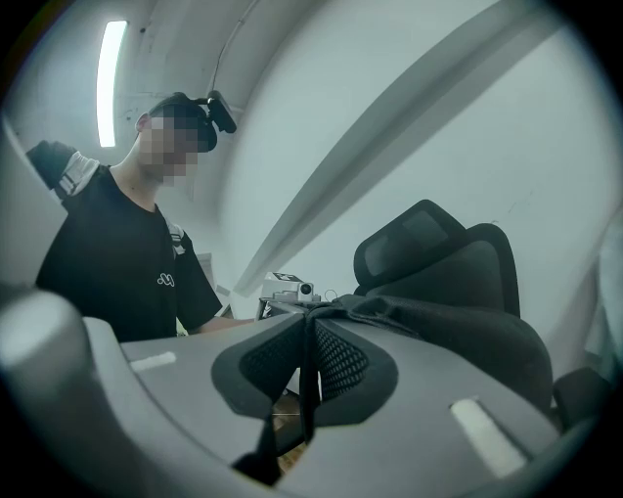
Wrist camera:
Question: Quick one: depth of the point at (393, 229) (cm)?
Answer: around 48.0 cm

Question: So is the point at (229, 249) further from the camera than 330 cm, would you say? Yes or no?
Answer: no

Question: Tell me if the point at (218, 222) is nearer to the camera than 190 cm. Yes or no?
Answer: no

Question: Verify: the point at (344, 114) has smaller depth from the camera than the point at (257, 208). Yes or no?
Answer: yes

